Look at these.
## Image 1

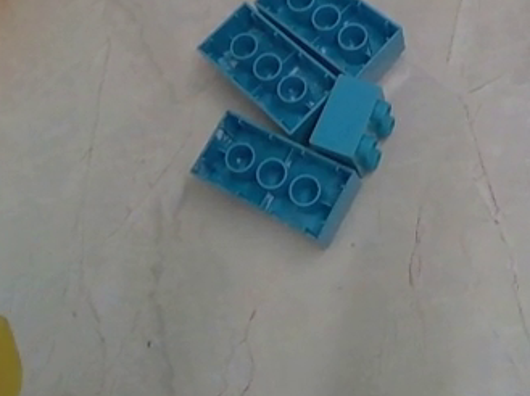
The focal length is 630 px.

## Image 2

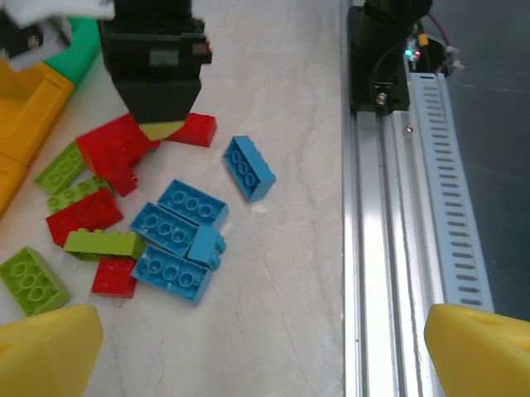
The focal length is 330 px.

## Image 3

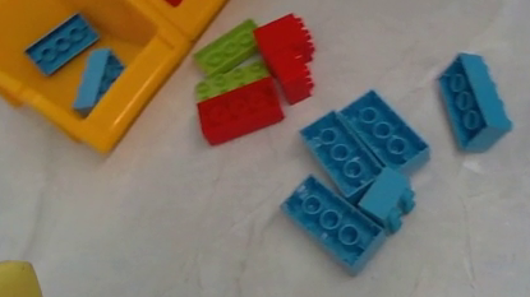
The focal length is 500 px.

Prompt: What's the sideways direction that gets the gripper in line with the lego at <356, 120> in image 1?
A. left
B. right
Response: B. right

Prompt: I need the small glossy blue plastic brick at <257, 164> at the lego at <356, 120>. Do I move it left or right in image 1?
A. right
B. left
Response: A. right

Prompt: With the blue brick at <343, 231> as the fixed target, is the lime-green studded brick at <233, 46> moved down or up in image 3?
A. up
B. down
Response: B. down

